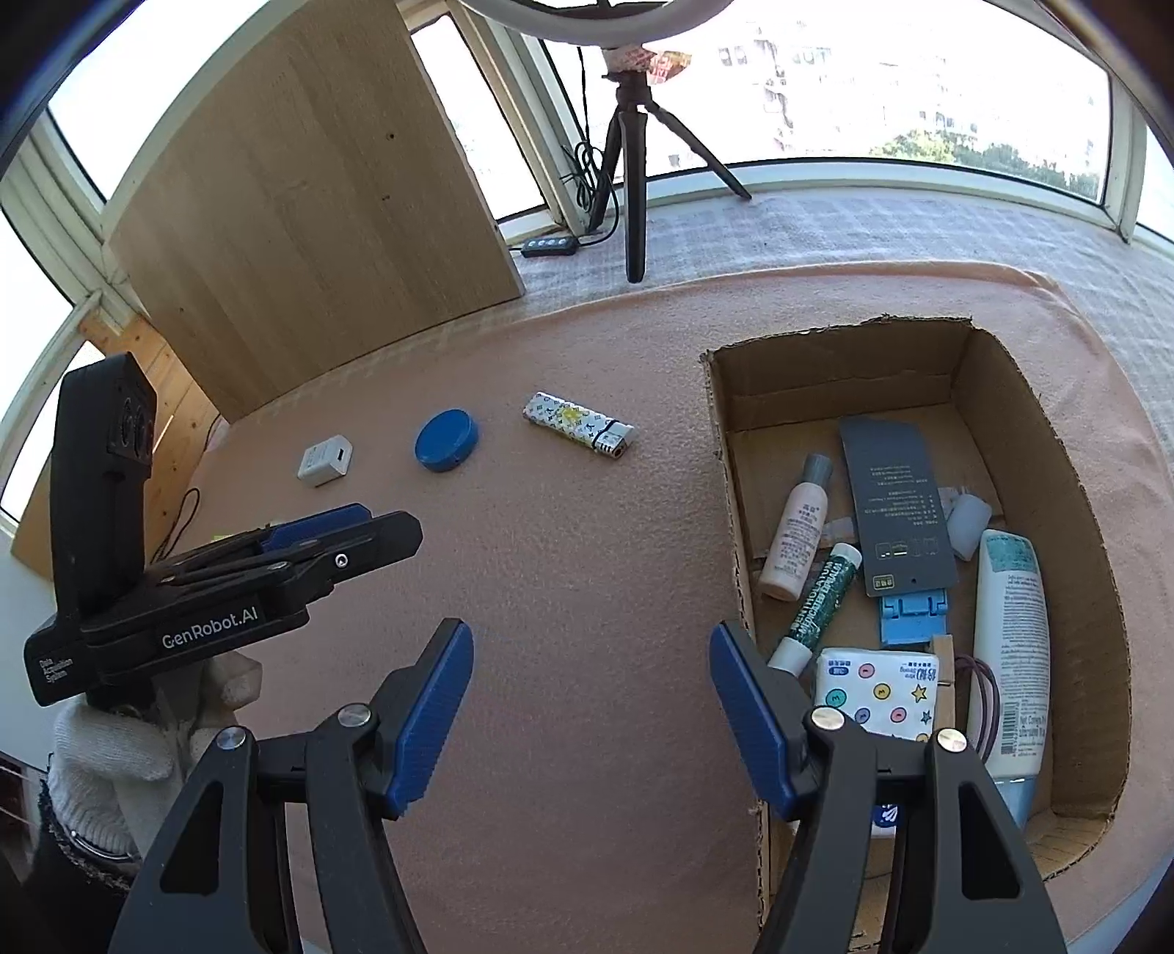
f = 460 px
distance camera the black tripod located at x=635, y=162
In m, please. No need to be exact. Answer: Maybe 0.30 meters.
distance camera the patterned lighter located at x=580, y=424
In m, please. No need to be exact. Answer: Maybe 0.28 meters.
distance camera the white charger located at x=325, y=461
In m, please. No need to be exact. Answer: Maybe 0.35 meters.
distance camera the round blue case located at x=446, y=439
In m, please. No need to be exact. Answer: Maybe 0.31 meters.
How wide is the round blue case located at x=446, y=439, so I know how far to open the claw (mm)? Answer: 50 millimeters or so.
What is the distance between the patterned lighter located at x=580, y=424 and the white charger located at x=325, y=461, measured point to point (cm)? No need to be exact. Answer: About 23 centimeters apart.
